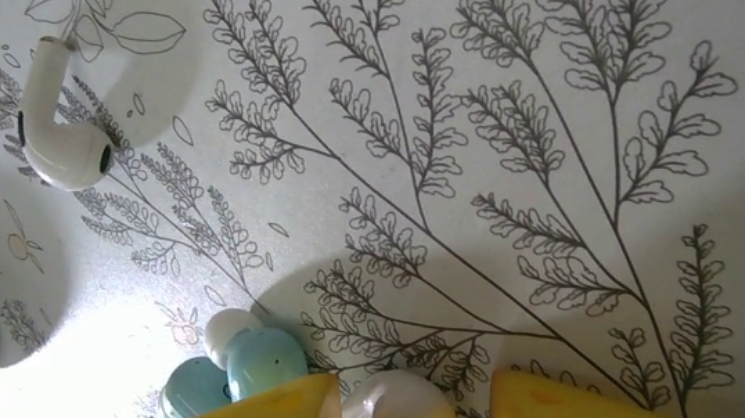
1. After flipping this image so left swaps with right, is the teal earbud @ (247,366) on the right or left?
right
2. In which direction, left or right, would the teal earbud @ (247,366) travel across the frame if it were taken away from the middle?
left
